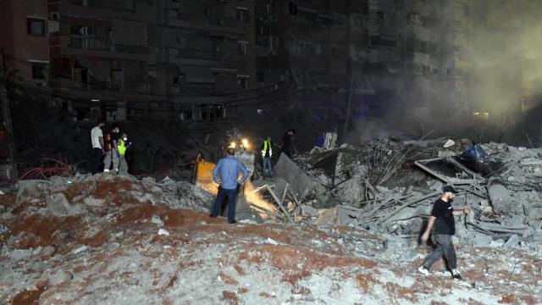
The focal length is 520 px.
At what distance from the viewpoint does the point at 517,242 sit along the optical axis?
36.1ft

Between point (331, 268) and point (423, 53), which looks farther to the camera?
point (423, 53)

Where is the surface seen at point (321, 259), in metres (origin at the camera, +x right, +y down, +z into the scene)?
(0.89, 1.89, 9.23)

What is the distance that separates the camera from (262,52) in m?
43.6

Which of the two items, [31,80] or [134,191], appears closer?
[134,191]

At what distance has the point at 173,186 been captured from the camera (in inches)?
590

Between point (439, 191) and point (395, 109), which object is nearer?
point (439, 191)

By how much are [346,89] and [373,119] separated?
3.66 metres

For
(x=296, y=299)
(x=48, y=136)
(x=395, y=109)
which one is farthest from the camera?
(x=395, y=109)

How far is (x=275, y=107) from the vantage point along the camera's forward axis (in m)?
42.2

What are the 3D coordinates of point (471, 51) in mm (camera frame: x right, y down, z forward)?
(23663, -11956, 61781)

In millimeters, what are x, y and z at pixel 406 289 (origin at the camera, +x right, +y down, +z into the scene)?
(2213, 2227, 8516)

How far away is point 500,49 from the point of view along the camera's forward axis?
61438mm

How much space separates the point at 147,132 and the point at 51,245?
2163 centimetres

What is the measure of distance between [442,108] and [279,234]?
50734 mm

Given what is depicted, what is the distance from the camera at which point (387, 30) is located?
53281 millimetres

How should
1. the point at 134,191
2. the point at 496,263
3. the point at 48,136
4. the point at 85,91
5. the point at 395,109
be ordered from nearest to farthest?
the point at 496,263 < the point at 134,191 < the point at 48,136 < the point at 85,91 < the point at 395,109

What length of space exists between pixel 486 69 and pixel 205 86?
38263mm

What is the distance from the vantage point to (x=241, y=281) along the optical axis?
834 centimetres

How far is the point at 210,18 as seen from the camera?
39031 mm

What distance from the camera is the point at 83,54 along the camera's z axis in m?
33.0

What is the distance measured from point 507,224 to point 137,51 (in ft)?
93.8

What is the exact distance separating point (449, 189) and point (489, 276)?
195cm
